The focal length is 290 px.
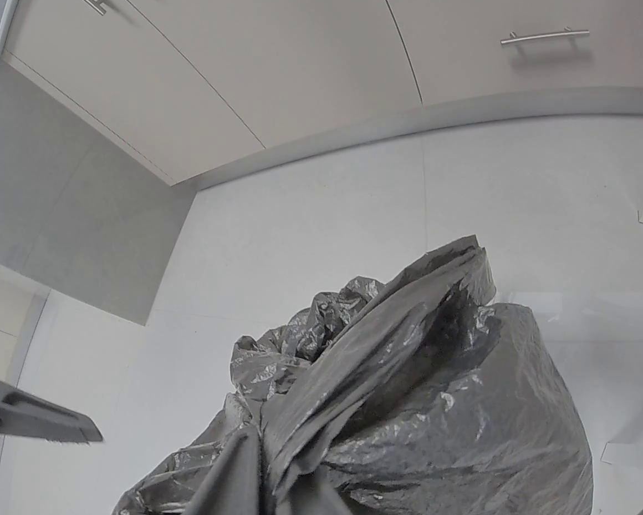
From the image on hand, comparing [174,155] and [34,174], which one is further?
[174,155]

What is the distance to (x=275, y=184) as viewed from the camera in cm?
79.2

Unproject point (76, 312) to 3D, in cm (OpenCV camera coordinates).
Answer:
(-117.2, 25.7, 106.0)

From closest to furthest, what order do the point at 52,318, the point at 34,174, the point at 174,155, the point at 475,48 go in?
1. the point at 475,48
2. the point at 34,174
3. the point at 174,155
4. the point at 52,318

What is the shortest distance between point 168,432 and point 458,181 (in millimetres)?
837

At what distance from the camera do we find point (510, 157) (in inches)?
20.48

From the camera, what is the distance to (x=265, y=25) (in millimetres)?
415

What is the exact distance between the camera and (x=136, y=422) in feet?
1.974

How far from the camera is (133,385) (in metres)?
0.671

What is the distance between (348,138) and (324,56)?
0.249 meters

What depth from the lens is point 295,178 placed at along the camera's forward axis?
0.763 metres

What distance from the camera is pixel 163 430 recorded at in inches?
21.85

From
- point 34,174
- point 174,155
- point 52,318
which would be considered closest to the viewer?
point 34,174

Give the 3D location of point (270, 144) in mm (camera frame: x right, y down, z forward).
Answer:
(-116, -278, 679)

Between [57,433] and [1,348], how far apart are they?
2225 millimetres

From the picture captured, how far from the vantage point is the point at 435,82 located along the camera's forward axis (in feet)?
1.563

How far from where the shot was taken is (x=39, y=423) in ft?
0.232

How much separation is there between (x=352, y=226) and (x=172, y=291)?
0.564 meters

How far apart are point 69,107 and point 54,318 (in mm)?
1322

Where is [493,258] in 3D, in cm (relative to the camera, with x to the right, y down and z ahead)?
(28.5, -0.1, 45.6)

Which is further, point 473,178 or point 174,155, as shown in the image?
point 174,155

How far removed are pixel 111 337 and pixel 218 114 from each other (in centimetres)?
83.3

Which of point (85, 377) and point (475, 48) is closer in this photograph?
point (475, 48)
